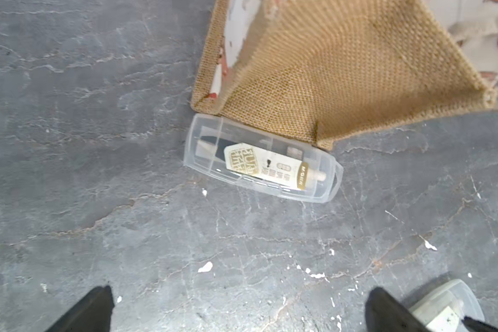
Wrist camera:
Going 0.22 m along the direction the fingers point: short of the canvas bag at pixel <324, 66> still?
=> Nope
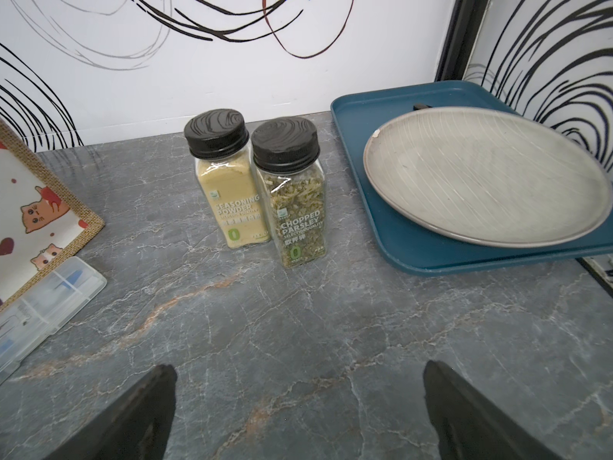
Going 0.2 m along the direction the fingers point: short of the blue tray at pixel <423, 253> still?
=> Nope
